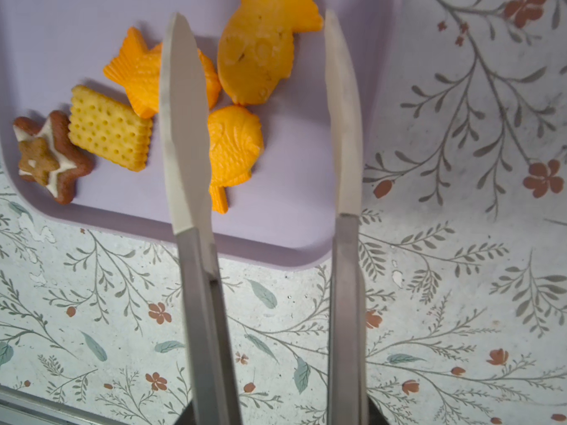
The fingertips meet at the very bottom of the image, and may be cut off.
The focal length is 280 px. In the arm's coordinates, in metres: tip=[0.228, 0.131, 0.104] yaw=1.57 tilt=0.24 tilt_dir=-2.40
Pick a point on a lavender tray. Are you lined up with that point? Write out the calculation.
Lavender tray: pixel (49, 43)
Where the gripper would land: (307, 282)
Offset right in the picture ≈ -0.154 m
Offset up in the picture ≈ 0.134 m
Picture right, in the arm's axes = (cos(yaw), sin(yaw)) = (cos(1.57), sin(1.57)) = (0.001, 1.000)
Picture up, in the arm's axes = (-sin(yaw), cos(yaw)) = (-1.000, 0.001)
Move = offset right · picture right + offset up · picture up = -0.154 · (0.001, 1.000) + 0.134 · (-1.000, 0.001) = (-0.134, -0.154) m
Target = tip + move = (0.228, 0.131) + (-0.134, -0.154) = (0.094, -0.023) m
Distance to move = √((-0.134)² + (-0.154)²) = 0.204 m
Lined up (within 0.02 m)? 0.204 ≥ 0.02, so no
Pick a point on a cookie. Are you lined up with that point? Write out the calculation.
Cookie: pixel (55, 163)
Where the gripper would land: (307, 282)
Offset right in the picture ≈ -0.151 m
Offset up in the picture ≈ 0.071 m
Picture right, in the arm's axes = (cos(yaw), sin(yaw)) = (cos(1.57), sin(1.57)) = (0.001, 1.000)
Picture up, in the arm's axes = (-sin(yaw), cos(yaw)) = (-1.000, 0.001)
Move = offset right · picture right + offset up · picture up = -0.151 · (0.001, 1.000) + 0.071 · (-1.000, 0.001) = (-0.071, -0.151) m
Target = tip + move = (0.228, 0.131) + (-0.071, -0.151) = (0.157, -0.020) m
Distance to move = √((-0.071)² + (-0.151)²) = 0.167 m
Lined up (within 0.02 m)? 0.167 ≥ 0.02, so no
